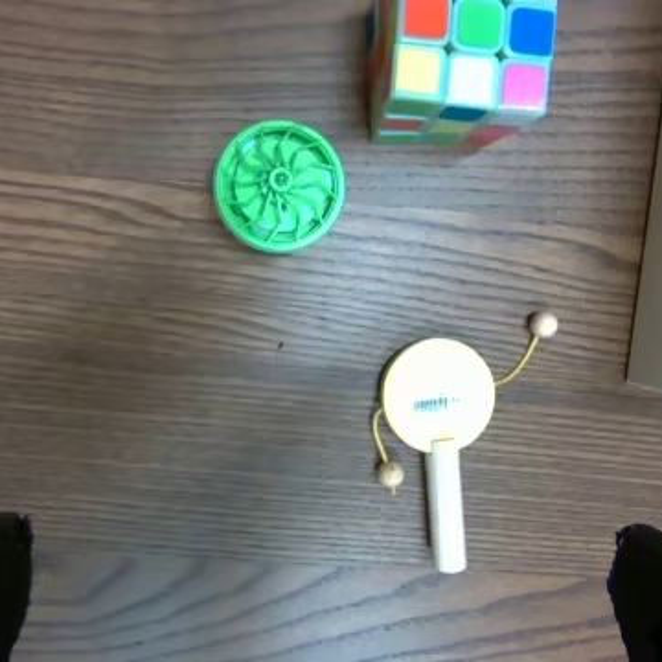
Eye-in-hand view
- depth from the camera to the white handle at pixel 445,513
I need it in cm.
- approximately 26.1 cm
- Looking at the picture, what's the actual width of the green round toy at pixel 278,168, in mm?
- approximately 50 mm
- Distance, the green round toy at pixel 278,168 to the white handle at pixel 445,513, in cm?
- approximately 16.3 cm
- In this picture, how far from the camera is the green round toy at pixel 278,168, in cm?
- approximately 23.2 cm
